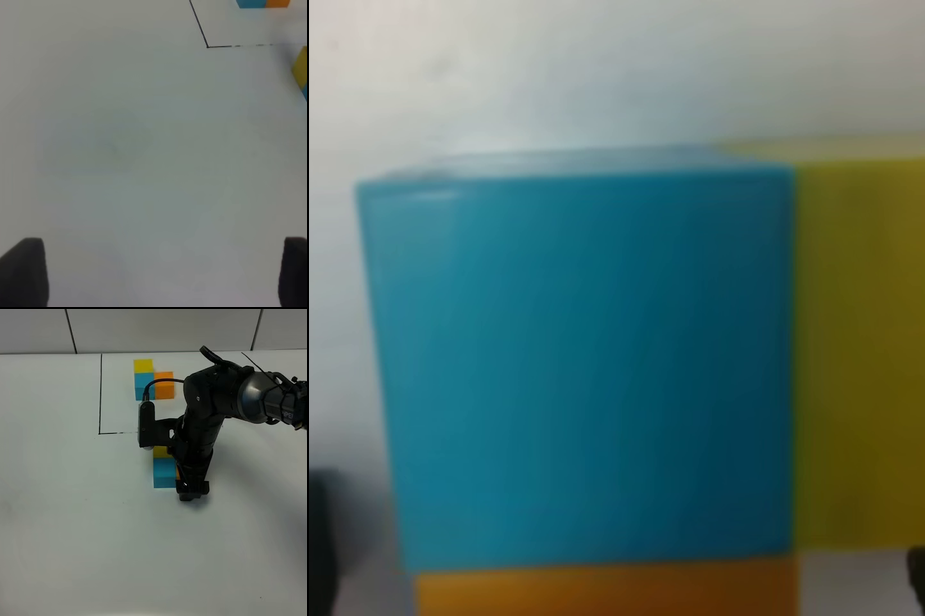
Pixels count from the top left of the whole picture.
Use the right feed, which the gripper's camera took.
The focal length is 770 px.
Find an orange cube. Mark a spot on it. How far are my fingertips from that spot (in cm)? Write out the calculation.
Where the fingertips would meet: at (612, 510), depth ≈ 12.0 cm
Orange cube: at (604, 593), depth ≈ 7.9 cm
Ahead = object depth - fingertip depth = 7.9 - 12.0 = -4.1 cm
Right of the fingertips ≈ -0.2 cm
Down from the fingertips ≈ -0.2 cm
Total distance = √(ahead² + right² + down²) = √((-4.1)² + (-0.2)² + (-0.2)²) = 4.1 cm
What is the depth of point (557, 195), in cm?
6.6
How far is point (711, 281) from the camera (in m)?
0.069
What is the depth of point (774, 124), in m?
0.110
